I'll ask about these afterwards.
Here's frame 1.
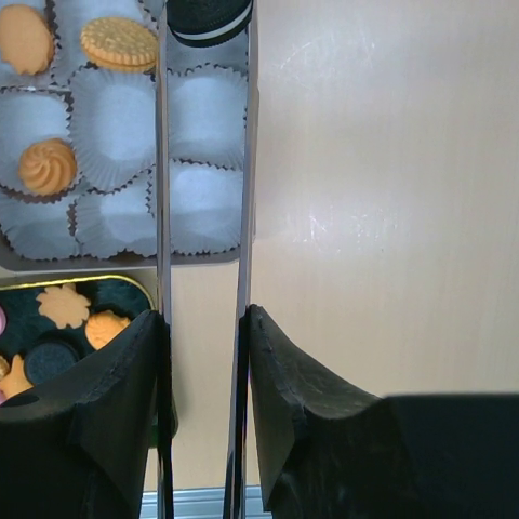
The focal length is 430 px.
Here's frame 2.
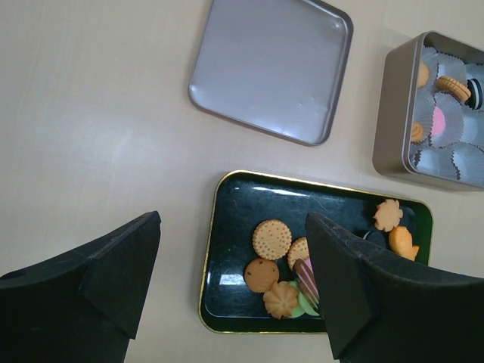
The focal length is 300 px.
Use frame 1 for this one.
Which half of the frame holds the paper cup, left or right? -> left
